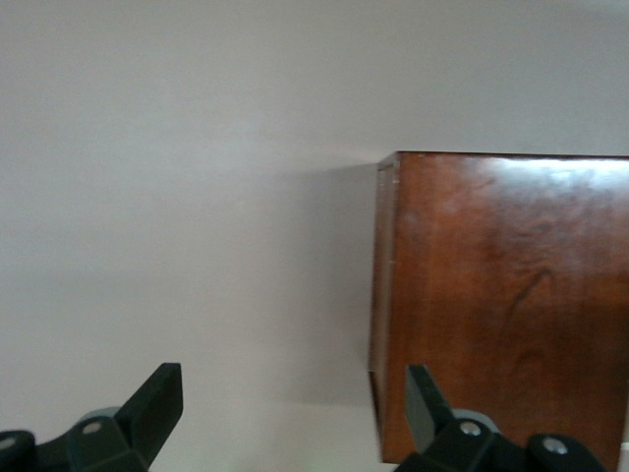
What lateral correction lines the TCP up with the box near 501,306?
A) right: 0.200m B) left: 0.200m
A
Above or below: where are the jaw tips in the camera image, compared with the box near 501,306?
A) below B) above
A
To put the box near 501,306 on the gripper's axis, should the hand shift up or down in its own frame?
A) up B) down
B
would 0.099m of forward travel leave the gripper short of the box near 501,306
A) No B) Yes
B
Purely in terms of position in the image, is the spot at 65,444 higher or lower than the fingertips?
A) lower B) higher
A
